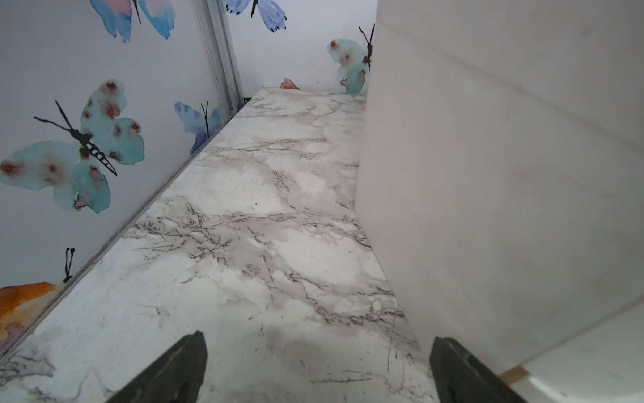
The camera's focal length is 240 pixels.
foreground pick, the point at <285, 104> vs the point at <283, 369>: The point at <283, 369>
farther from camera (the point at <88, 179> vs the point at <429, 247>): The point at <88, 179>
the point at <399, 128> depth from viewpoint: 5.9 inches
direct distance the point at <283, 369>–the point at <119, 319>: 5.0 inches
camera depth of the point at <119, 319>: 6.8 inches
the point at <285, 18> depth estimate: 16.2 inches
